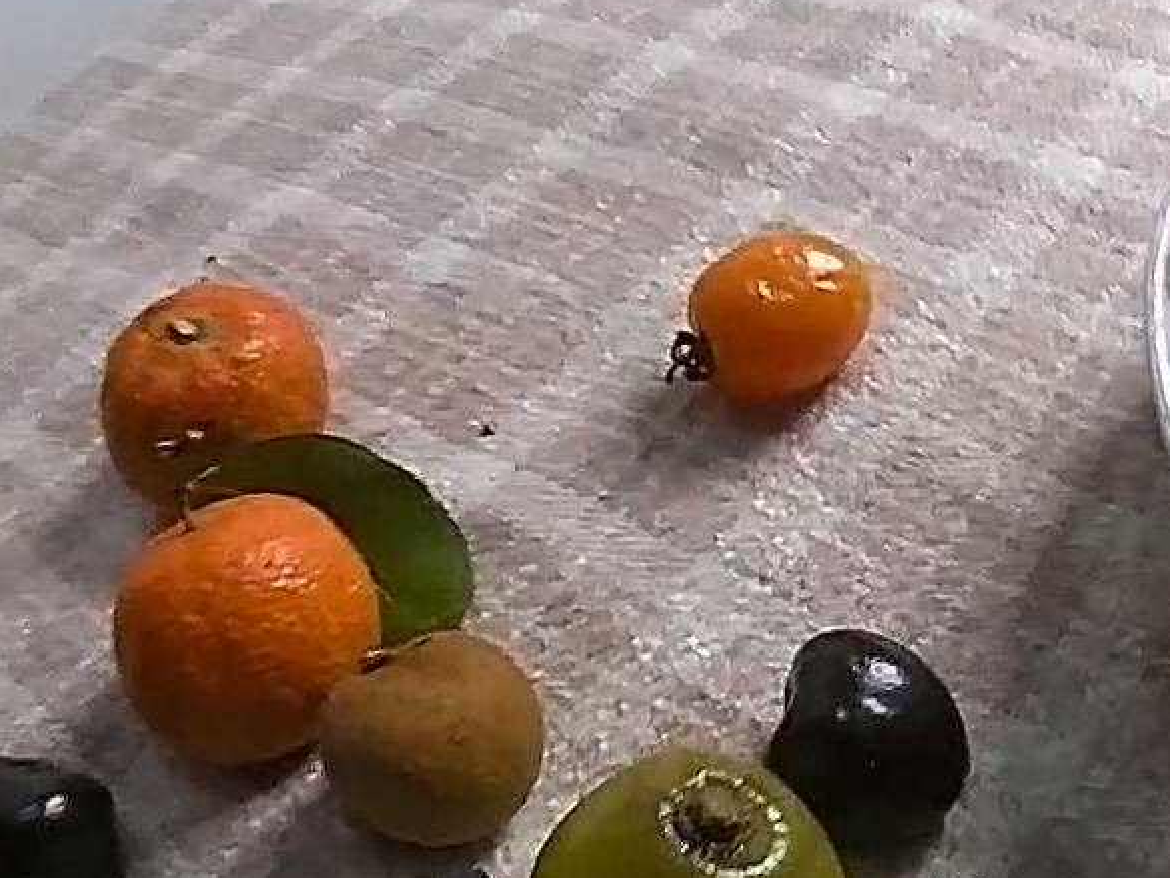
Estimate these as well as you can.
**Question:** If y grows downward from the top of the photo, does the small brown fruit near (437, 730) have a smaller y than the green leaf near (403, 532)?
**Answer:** no

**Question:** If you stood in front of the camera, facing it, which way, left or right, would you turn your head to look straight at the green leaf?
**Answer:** right

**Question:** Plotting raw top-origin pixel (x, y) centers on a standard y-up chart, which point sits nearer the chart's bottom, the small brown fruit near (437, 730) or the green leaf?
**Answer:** the green leaf

